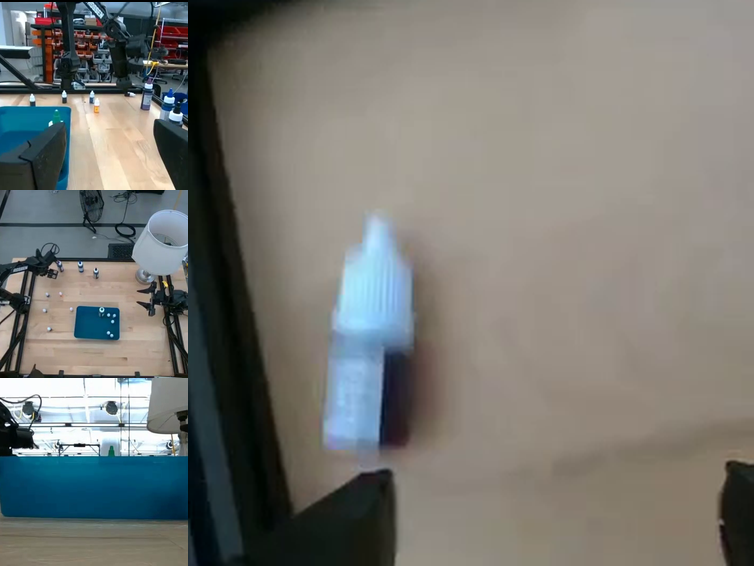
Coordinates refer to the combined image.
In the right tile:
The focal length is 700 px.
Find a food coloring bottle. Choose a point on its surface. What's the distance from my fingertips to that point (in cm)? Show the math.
Where the fingertips would meet: pixel (553, 484), depth ≈ 11.0 cm
Food coloring bottle: pixel (369, 355), depth ≈ 14.7 cm
Ahead = object depth - fingertip depth = 14.7 - 11.0 = 3.7 cm
Right of the fingertips ≈ -3.5 cm
Down from the fingertips ≈ -2.0 cm
Straight-line distance = √(ahead² + right² + down²) = √(3.7² + (-3.5)² + (-2.0)²) = 5.5 cm
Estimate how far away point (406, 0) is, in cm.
15.9
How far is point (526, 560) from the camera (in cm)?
15.1
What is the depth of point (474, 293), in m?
0.154
